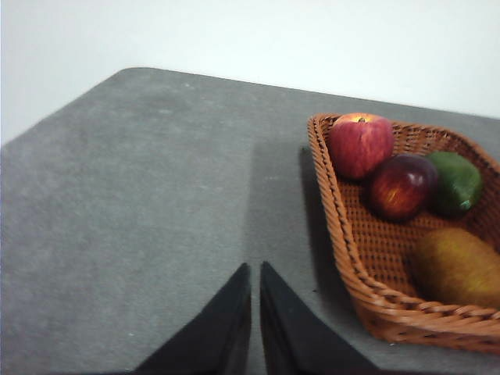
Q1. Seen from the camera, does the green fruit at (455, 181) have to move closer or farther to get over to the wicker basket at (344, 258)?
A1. closer

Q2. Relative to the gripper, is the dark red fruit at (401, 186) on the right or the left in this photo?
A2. right

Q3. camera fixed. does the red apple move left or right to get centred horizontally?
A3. left

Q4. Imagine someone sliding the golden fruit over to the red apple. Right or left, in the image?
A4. left

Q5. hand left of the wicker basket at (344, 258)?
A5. yes

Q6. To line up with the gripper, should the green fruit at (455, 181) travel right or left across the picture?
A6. left

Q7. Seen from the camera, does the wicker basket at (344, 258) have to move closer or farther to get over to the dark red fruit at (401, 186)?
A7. farther

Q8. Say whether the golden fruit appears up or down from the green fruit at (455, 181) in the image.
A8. down

